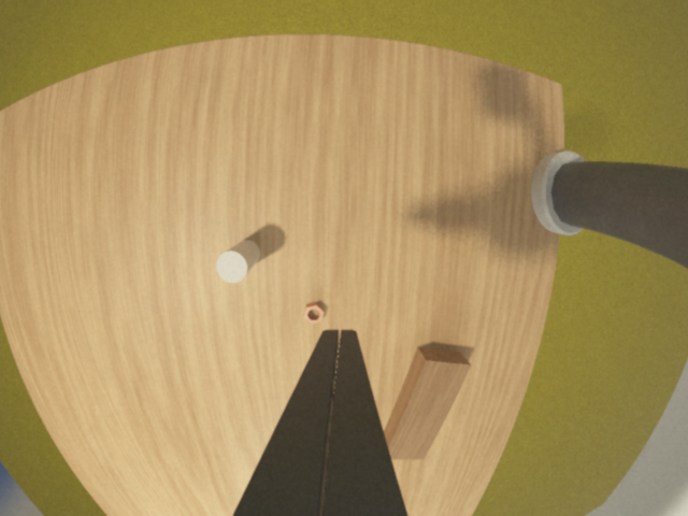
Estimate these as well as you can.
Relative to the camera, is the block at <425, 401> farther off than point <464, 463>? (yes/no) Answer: no
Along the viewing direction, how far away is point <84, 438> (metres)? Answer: 0.29
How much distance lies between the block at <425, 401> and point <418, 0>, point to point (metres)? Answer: 1.49
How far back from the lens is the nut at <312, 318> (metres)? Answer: 0.27
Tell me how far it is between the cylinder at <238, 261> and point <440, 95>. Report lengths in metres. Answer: 0.22
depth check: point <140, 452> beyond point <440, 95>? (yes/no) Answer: yes
